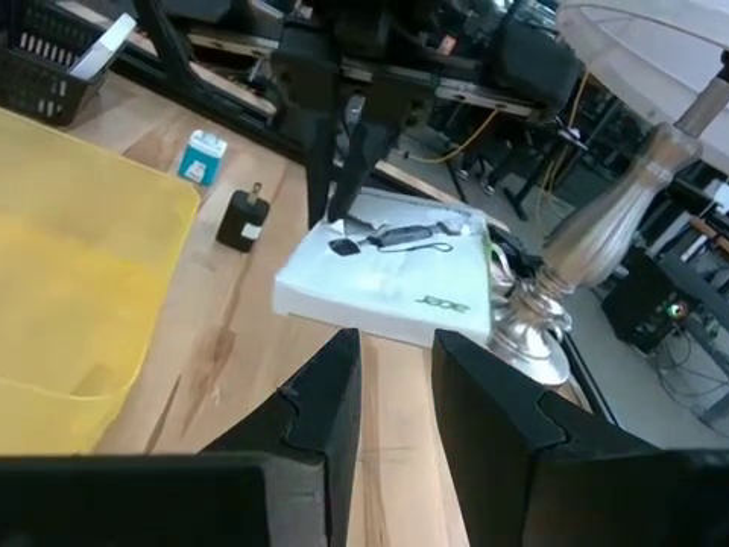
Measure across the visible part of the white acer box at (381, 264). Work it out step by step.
Real span ≈ 8.2 cm
Edge pixels: (297, 249), (488, 284)
Span in the image = √((488 - 297)² + (284 - 249)²) = 194 px
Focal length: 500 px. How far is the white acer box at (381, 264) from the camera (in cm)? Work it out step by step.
Depth = focal length · real span / span in the image = 500 · 8.2 / 194 = 21.1 cm
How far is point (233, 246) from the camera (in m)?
0.411
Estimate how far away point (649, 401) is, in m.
2.615
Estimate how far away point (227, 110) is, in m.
0.604
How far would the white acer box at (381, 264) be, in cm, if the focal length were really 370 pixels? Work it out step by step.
Depth = focal length · real span / span in the image = 370 · 8.2 / 194 = 15.6 cm
